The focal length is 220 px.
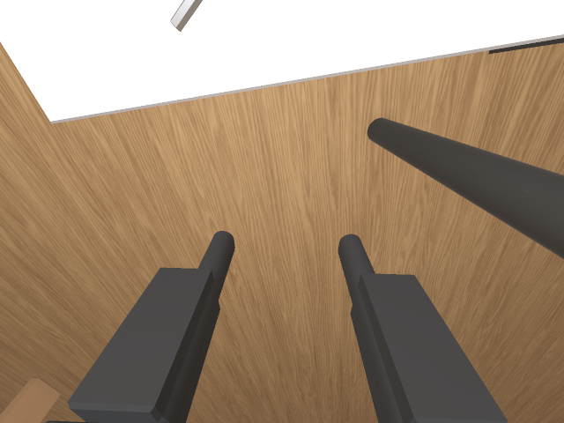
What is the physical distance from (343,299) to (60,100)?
4.708 ft

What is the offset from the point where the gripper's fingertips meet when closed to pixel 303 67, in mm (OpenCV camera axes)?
(13, -121, 28)

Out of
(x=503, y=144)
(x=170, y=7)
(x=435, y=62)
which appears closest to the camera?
(x=170, y=7)

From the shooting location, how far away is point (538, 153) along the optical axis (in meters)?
0.899

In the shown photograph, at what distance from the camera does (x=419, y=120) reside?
0.835 metres

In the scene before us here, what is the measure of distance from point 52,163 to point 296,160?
1.021 meters

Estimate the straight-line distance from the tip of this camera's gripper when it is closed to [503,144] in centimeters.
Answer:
119.8

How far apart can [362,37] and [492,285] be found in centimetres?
172.0

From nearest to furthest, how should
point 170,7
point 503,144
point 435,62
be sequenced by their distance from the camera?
1. point 170,7
2. point 435,62
3. point 503,144

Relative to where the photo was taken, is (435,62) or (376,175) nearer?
(435,62)

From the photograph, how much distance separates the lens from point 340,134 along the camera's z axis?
33.87 inches

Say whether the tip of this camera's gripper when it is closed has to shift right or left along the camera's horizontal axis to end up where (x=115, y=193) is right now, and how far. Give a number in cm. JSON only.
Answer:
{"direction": "left", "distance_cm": 74.9}

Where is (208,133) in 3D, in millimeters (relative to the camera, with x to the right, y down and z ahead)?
(-288, -305, 858)

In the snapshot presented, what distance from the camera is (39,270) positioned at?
4.013ft

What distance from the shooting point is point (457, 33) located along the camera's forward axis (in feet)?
0.482

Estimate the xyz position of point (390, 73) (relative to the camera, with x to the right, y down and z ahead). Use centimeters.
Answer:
(37.7, -47.7, 76.0)

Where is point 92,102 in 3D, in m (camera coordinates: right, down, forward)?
(-0.145, -0.083, 0.168)

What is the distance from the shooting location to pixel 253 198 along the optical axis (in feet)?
3.282

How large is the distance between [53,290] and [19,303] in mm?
294

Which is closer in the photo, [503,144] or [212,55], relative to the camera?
[212,55]

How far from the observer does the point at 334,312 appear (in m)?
1.405

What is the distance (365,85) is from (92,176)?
1.162 m

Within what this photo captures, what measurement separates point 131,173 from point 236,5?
1.008 meters

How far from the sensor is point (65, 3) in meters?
0.139

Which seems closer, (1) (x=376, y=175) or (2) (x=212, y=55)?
(2) (x=212, y=55)

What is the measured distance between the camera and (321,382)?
187.4 centimetres
